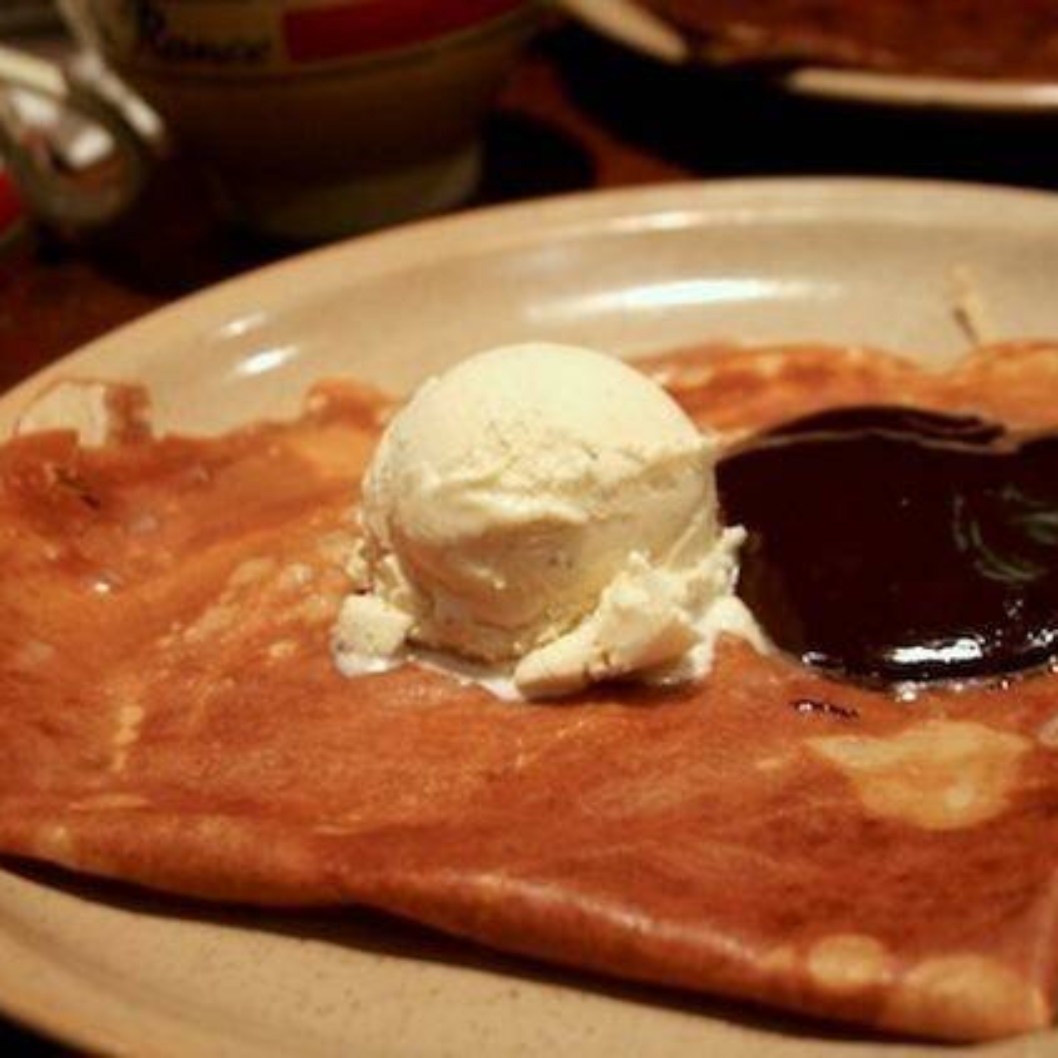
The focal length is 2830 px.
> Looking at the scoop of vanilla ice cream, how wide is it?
roughly 5.3 cm
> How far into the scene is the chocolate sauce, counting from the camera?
roughly 39.6 cm
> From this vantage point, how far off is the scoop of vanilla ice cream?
roughly 39.0 cm
